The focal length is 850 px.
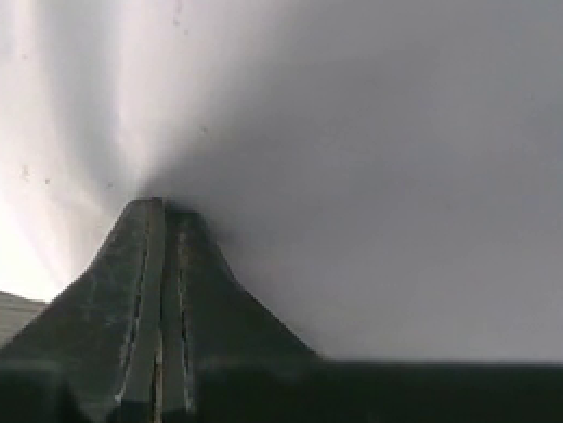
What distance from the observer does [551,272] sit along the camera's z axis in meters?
0.127

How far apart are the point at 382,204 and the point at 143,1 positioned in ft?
0.156

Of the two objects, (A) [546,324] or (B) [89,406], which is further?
(A) [546,324]

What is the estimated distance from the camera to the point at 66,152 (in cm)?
15.1

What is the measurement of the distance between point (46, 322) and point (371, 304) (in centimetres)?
6.7

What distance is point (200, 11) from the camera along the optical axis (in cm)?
12.3

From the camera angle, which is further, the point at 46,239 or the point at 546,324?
the point at 46,239

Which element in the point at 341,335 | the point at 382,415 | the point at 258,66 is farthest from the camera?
the point at 341,335

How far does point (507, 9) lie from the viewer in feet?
0.353

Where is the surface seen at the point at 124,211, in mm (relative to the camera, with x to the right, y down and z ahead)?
(-26, 0, 138)

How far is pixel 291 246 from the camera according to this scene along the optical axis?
144 mm

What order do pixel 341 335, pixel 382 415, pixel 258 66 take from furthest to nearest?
pixel 341 335
pixel 258 66
pixel 382 415

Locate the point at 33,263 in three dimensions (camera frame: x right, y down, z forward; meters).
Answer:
(-0.052, 0.011, 0.176)

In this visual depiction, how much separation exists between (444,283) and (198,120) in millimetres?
46

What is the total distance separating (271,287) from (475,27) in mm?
60

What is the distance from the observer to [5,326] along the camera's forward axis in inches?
7.86

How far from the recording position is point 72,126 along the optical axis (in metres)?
0.146

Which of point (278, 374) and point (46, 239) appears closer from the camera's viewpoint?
point (278, 374)

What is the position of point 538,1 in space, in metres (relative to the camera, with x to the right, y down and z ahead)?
(0.031, -0.026, 0.106)

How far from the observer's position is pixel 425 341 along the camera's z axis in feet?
0.472

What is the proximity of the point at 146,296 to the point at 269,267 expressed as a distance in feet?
0.165

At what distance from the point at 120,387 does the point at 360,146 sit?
65 millimetres

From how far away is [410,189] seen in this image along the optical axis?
12.8 centimetres
